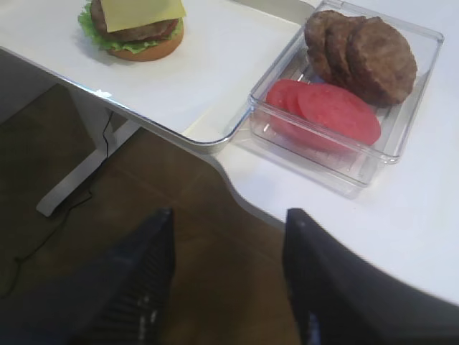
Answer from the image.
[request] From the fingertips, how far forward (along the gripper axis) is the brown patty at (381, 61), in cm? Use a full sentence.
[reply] Ignoring sideways offset, the brown patty at (381, 61) is ahead of the fingertips along the gripper's pointing direction by 25.9 cm.
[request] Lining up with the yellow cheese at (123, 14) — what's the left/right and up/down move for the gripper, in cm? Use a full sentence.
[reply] To aim the arm at the yellow cheese at (123, 14), jog it 11.0 cm to the left and 7.5 cm up.
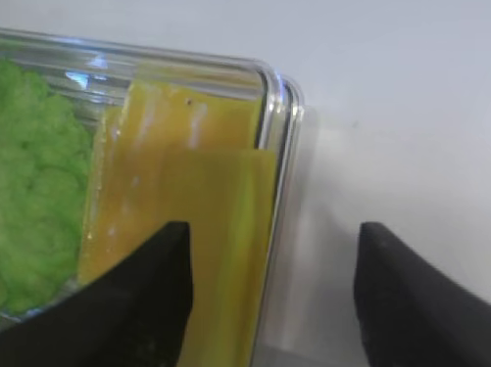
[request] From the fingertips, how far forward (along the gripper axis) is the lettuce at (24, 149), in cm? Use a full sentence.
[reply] Ignoring sideways offset, the lettuce at (24, 149) is ahead of the fingertips along the gripper's pointing direction by 9.3 cm.
